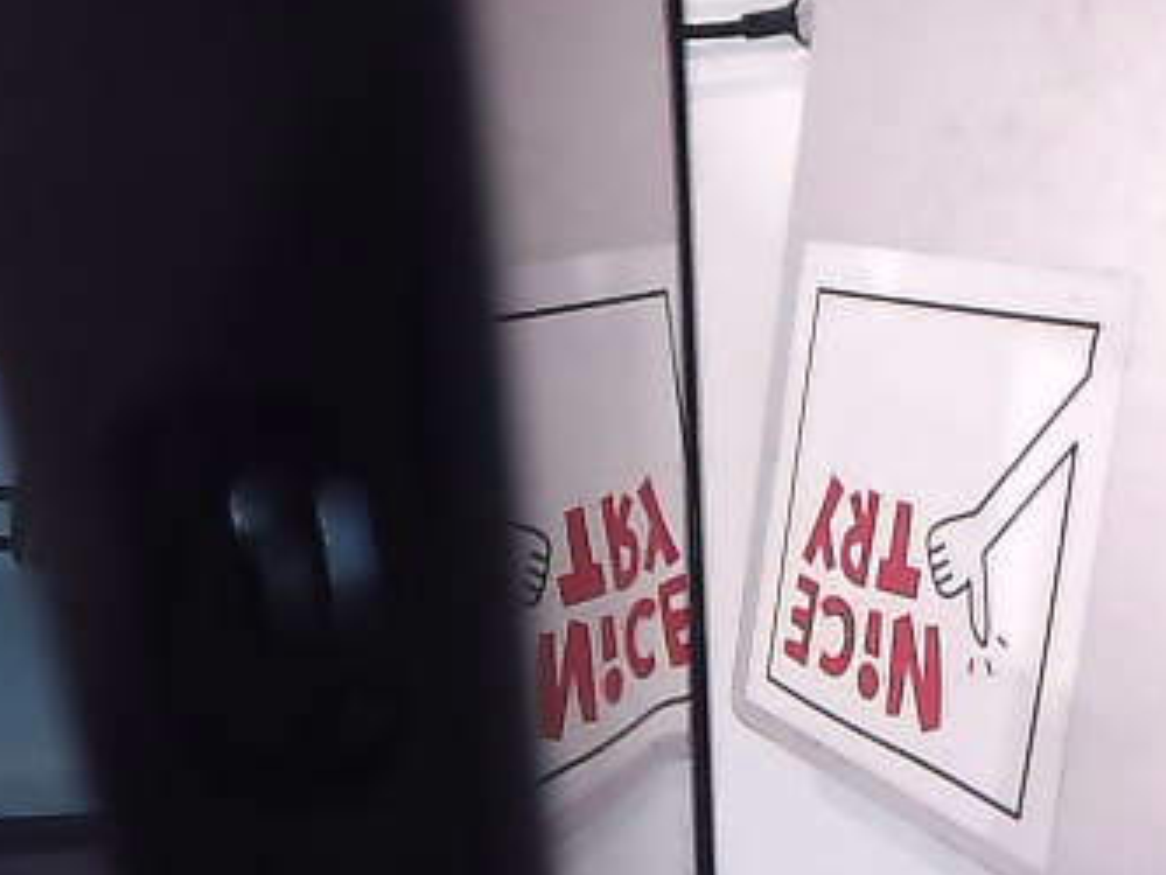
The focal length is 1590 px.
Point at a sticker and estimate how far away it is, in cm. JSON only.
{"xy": [950, 386], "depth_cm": 26.5}
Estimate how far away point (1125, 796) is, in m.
0.23
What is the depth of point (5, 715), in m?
3.10
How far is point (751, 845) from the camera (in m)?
0.35
